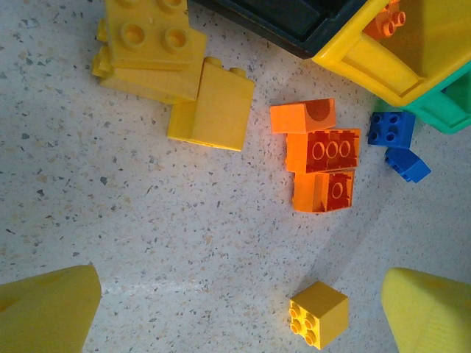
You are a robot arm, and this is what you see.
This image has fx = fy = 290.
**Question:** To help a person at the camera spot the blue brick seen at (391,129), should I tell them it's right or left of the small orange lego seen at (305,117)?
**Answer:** Right.

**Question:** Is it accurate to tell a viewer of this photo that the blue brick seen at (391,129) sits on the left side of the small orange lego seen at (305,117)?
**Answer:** No.

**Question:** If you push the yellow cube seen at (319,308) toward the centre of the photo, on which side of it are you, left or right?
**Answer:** Right.

